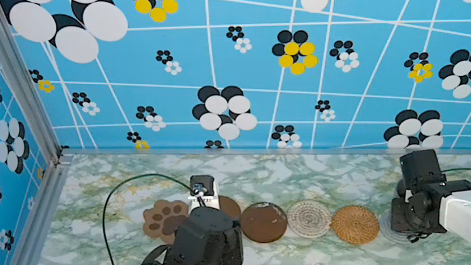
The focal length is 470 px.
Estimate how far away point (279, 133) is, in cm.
123.5
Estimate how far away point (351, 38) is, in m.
1.03
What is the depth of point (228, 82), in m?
1.12
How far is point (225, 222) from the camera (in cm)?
60.3
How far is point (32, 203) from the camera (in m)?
1.18
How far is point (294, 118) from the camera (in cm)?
121.0
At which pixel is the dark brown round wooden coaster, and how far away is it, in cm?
(229, 207), 111.2 cm
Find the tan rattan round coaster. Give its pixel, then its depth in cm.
(354, 224), 108.0 cm
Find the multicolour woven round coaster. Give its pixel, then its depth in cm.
(307, 219), 108.5 cm
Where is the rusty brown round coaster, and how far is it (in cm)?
(264, 221), 108.9 cm
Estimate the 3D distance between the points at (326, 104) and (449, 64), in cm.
29.2
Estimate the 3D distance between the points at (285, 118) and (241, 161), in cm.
15.8
